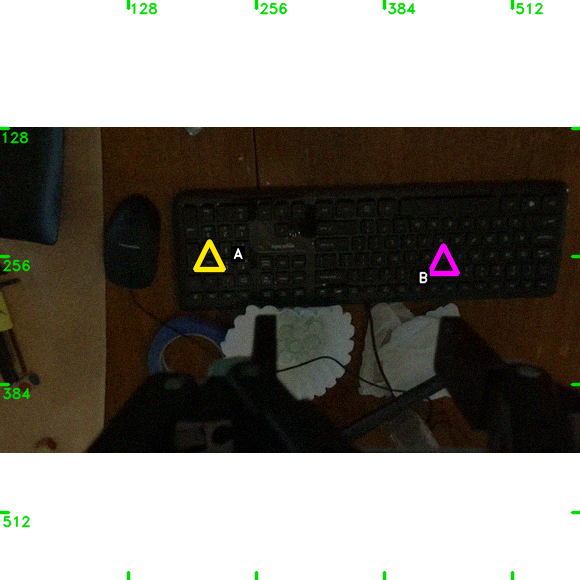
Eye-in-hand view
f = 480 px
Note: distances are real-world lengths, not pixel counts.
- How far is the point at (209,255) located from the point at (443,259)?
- 27.2 centimeters.
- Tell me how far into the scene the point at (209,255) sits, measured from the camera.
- 54.3 centimeters.
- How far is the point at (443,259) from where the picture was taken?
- 56.7 centimeters.
